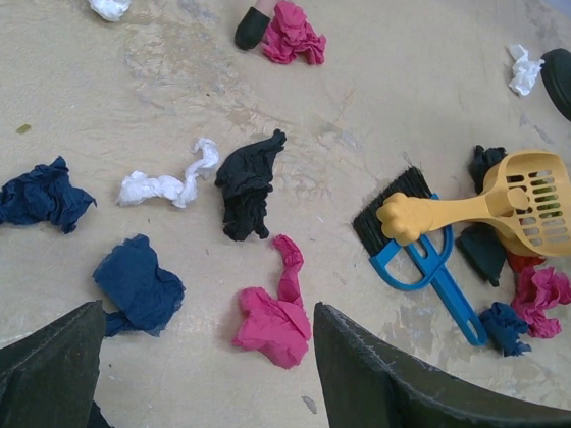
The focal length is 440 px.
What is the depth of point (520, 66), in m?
0.528
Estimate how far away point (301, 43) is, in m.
0.342
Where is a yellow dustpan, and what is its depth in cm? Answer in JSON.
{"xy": [523, 204], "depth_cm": 39.9}
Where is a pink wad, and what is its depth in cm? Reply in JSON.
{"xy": [274, 332], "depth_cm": 26.0}
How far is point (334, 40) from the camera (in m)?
0.390
